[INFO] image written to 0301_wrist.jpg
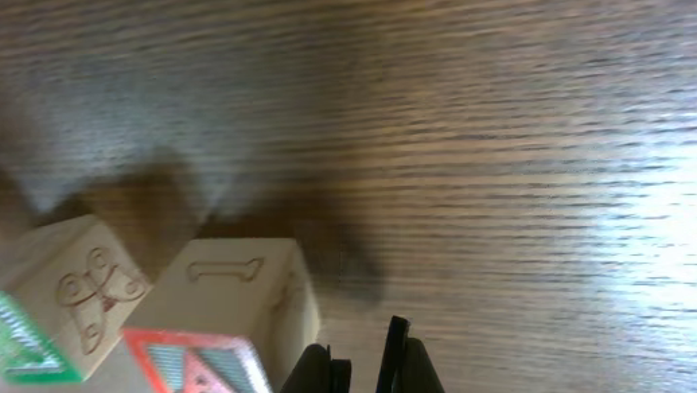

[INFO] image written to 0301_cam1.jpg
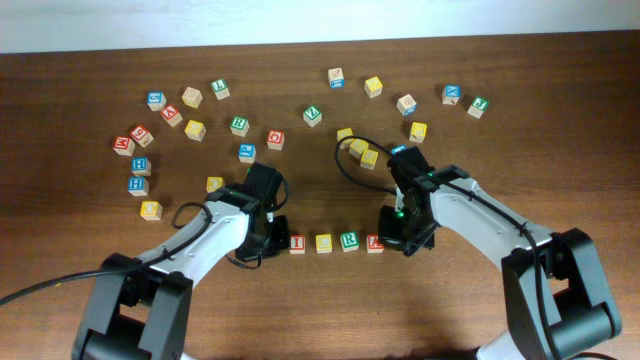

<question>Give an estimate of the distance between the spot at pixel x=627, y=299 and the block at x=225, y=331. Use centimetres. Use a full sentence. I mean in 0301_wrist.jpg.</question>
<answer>The 3D distance between the spot at pixel x=627, y=299 and the block at x=225, y=331 comes to 8.3 cm.</answer>
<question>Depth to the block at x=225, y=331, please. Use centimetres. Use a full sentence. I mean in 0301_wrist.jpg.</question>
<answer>From the lens, the block at x=225, y=331 is about 8.1 cm away.</answer>
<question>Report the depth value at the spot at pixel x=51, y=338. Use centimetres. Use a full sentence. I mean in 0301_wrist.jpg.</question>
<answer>From where the picture was taken, the spot at pixel x=51, y=338 is about 9.6 cm away.</answer>
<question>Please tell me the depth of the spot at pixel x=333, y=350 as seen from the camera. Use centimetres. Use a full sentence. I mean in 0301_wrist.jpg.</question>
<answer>The spot at pixel x=333, y=350 lies at roughly 12.2 cm from the camera.</answer>
